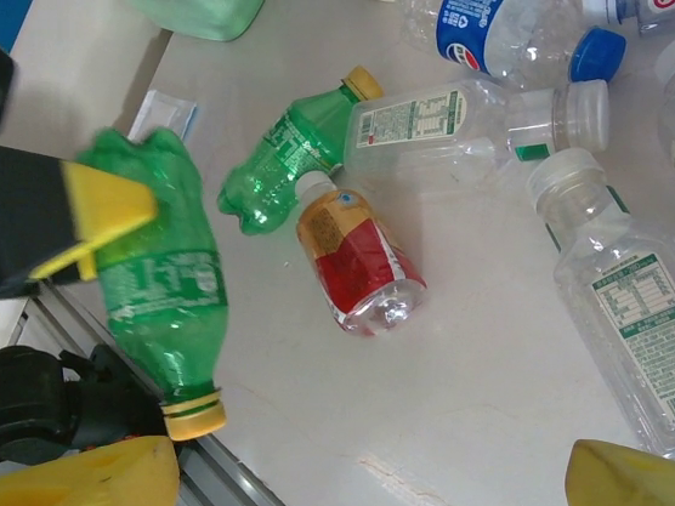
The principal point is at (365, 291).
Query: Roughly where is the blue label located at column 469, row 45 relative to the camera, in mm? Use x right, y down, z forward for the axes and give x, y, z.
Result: (68, -160, 309)
